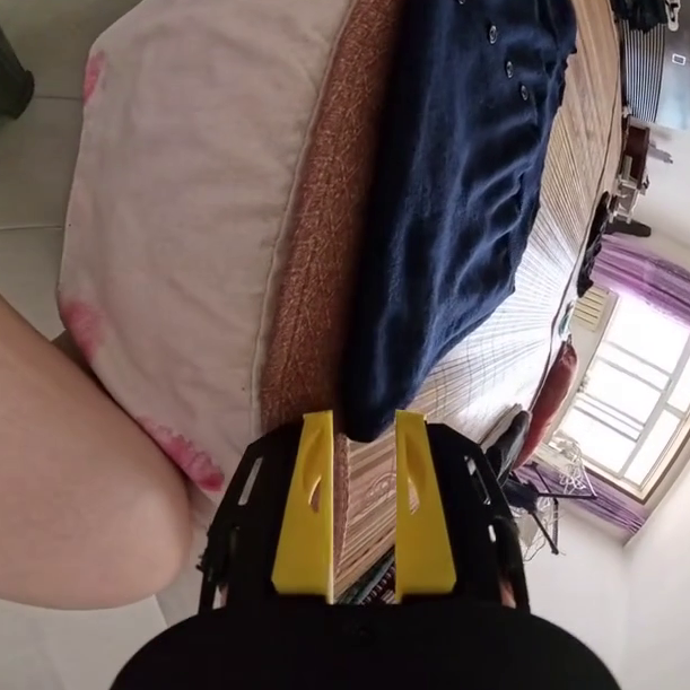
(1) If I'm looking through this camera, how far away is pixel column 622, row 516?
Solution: about 3.12 m
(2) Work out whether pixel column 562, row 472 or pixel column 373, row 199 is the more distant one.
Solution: pixel column 562, row 472
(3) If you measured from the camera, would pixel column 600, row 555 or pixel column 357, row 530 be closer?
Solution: pixel column 357, row 530
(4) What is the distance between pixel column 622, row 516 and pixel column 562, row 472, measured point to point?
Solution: about 2.01 m
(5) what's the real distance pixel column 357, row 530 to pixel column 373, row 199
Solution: about 0.29 m
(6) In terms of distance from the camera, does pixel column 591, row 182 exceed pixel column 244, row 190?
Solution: yes
